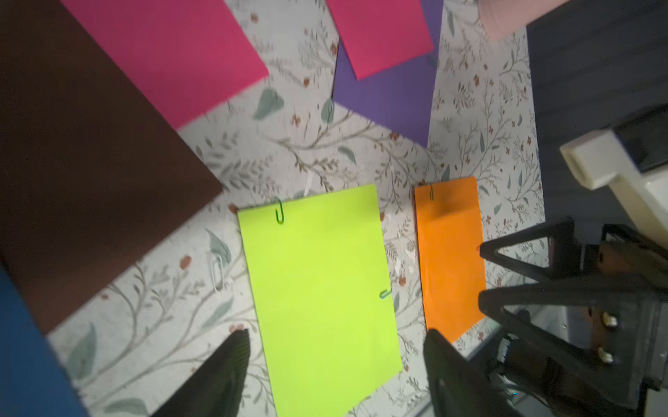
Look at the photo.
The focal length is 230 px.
end effector advance needed to reach the lime yellow-green paper sheet @ (316, 259) ... 119mm
required lateral move for the lime yellow-green paper sheet @ (316, 259) ... left
range to the orange paper sheet @ (448, 216) from gripper tips ... 288mm
